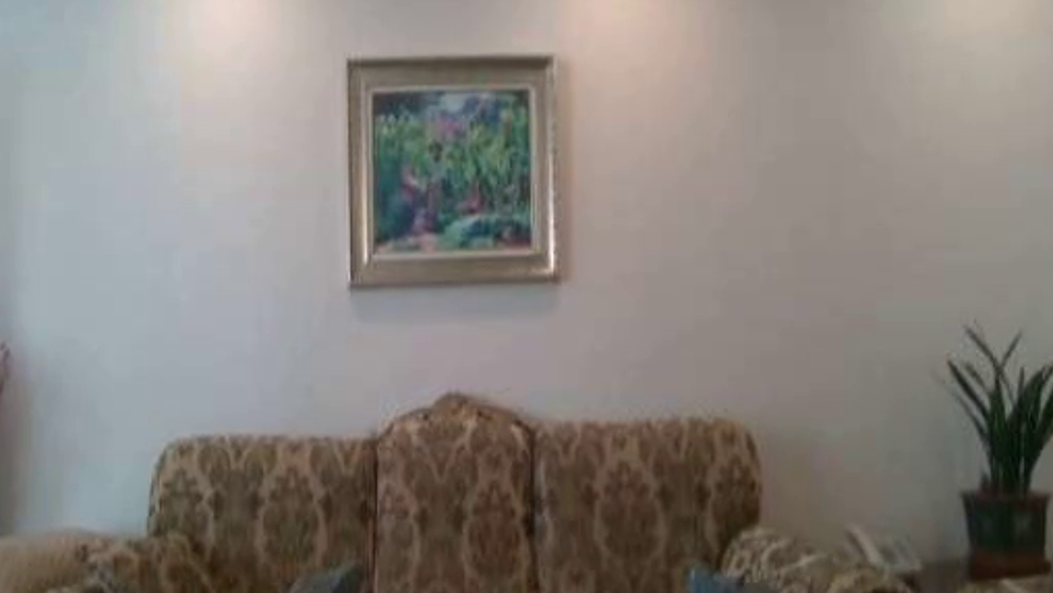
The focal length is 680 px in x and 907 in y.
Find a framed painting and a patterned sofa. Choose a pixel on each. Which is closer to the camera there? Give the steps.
Framed painting: pixel (450, 168), depth ≈ 265.8 cm
Patterned sofa: pixel (438, 560), depth ≈ 224.0 cm
Comparison: 224.0 < 265.8
Closer to the camera: patterned sofa
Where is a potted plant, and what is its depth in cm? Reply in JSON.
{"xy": [1018, 455], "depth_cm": 239.5}
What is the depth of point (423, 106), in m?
2.660
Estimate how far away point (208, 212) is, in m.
2.639
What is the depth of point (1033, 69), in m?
2.745
